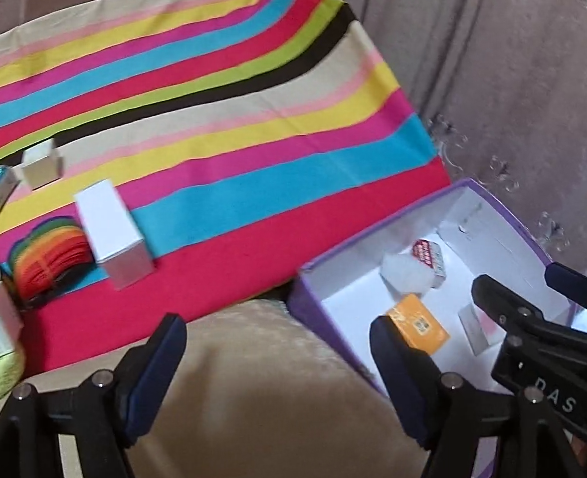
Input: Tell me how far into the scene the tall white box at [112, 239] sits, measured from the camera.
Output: 18.8 centimetres
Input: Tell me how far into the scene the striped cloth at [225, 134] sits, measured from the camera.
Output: 34.8 centimetres
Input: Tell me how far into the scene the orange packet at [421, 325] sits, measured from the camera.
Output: 31.5 centimetres
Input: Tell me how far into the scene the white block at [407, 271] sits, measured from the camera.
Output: 34.8 centimetres
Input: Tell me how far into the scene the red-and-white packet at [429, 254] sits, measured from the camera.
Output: 38.1 centimetres
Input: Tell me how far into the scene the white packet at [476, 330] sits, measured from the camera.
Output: 32.8 centimetres
